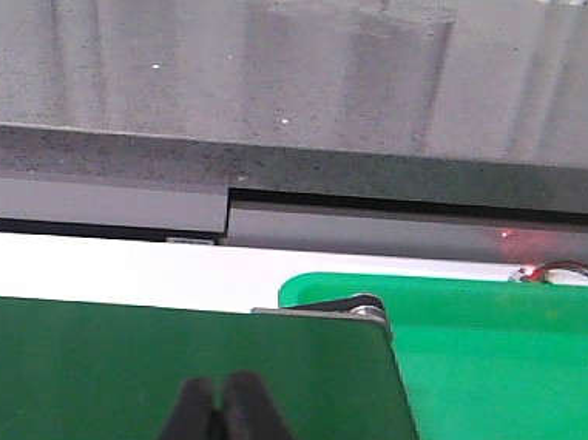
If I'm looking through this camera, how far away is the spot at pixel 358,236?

From where the picture was taken, the spot at pixel 358,236 is about 0.634 m away.

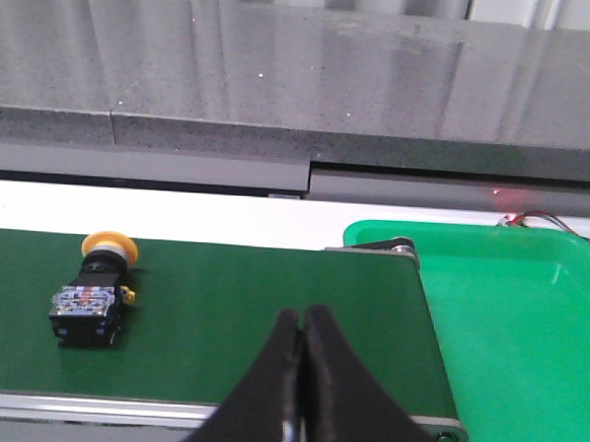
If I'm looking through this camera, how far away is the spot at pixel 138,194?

From where the picture was taken, the spot at pixel 138,194 is about 0.589 m away.

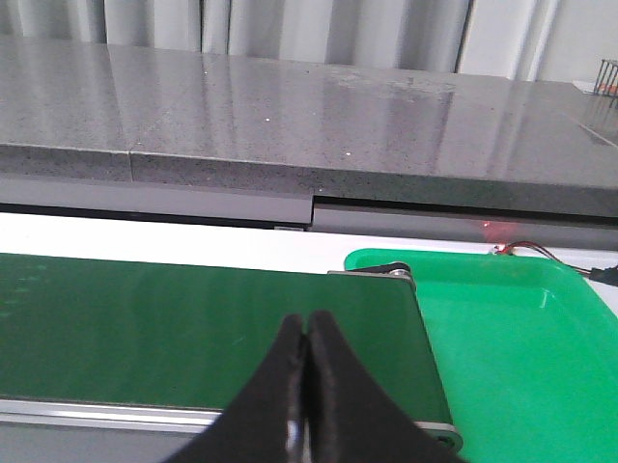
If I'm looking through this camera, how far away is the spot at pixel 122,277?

From where the picture was taken, the spot at pixel 122,277 is about 0.397 m away.

